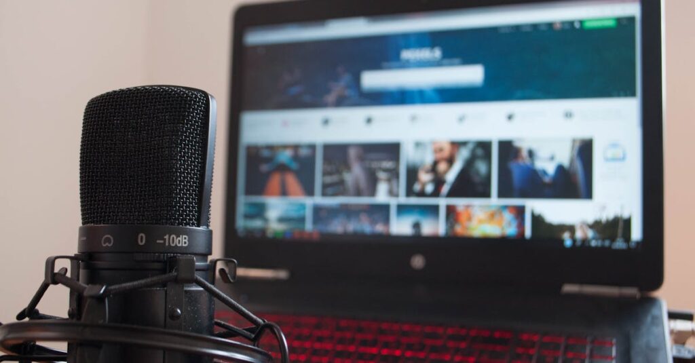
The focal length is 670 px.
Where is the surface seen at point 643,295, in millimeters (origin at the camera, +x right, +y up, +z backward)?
(335, -129, -759)

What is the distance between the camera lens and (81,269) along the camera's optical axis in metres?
0.34

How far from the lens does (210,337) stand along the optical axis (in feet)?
0.98

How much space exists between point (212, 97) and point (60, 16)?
712 millimetres

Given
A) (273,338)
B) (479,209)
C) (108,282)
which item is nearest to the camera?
(108,282)

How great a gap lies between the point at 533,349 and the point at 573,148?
27 centimetres

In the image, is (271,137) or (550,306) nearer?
(550,306)

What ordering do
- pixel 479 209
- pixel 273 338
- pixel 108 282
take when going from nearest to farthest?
pixel 108 282, pixel 273 338, pixel 479 209

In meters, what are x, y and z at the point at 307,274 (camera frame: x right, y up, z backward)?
(-0.05, -0.12, -0.88)

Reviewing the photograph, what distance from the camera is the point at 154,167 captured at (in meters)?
0.33

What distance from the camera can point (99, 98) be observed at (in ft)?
1.15

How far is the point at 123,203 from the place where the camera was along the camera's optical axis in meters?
0.34

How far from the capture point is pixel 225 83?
1.18 meters

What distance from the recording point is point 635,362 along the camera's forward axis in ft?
1.84

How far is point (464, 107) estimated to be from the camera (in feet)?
2.71

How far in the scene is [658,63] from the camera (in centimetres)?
76

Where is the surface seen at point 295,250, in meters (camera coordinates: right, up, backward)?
(-0.07, -0.09, -0.87)

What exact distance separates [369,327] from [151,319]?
392 mm

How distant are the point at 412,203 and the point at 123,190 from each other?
53cm

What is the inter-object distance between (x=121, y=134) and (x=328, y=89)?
56cm

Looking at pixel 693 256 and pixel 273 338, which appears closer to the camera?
pixel 273 338

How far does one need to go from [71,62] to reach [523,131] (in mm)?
639
